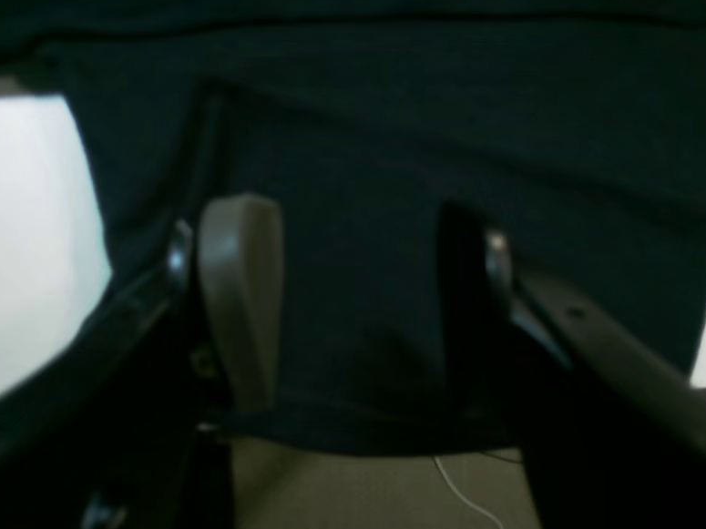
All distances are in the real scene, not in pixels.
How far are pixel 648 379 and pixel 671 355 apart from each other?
128mm

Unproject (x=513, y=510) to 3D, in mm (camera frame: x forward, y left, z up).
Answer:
(923, -301, -462)

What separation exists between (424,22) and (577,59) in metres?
0.05

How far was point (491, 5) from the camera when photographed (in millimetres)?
167

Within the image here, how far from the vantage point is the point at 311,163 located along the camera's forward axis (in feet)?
0.51

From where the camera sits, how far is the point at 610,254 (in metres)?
0.17

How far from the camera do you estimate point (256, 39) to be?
6.13 inches

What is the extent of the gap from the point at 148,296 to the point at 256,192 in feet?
0.25

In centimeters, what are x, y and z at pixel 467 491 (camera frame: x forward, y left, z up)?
(91.5, -21.3, -42.1)

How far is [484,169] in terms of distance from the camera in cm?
16.4

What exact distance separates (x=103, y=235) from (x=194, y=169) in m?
0.03

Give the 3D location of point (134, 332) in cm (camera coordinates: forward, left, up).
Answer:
(7.5, 3.3, -1.0)

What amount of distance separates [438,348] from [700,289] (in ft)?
0.32

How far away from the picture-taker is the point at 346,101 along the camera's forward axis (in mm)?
159

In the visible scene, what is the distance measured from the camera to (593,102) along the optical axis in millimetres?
170

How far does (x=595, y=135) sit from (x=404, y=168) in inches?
2.68

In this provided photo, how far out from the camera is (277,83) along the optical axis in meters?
0.16

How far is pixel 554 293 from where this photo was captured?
8.2 cm
